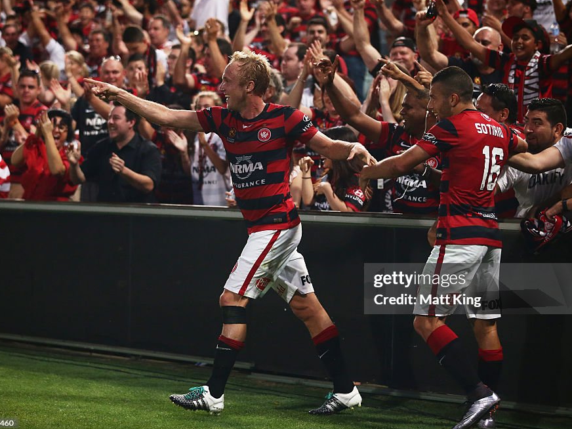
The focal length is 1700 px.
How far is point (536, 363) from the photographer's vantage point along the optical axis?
40.2ft

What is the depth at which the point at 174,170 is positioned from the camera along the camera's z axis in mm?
18243

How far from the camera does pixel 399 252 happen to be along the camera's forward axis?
43.5ft

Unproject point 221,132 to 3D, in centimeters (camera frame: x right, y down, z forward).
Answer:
(-45, -57, 1191)

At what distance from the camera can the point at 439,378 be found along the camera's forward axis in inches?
509

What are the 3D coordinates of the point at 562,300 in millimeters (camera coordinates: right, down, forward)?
(1973, 616, 12142)

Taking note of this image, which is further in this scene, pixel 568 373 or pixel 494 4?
pixel 494 4

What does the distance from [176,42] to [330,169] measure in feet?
36.4

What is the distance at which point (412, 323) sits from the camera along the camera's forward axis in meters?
13.0

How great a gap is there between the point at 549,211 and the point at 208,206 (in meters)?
4.16

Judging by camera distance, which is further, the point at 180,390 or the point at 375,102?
the point at 375,102

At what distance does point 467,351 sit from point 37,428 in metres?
3.56

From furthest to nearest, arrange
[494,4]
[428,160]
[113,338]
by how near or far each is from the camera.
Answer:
1. [494,4]
2. [113,338]
3. [428,160]

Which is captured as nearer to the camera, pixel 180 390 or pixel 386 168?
pixel 386 168

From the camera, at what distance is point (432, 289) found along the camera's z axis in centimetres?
1099

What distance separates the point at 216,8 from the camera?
2559cm

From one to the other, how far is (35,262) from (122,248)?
54.5 inches

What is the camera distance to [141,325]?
51.2 feet

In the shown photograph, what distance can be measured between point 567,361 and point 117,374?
4.20 m

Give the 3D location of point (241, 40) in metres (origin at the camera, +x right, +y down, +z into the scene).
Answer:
(-0.59, -2.26, 22.19)

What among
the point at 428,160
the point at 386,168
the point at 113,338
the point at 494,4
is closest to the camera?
the point at 386,168

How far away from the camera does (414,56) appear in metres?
17.2

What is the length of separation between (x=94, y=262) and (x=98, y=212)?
469 mm
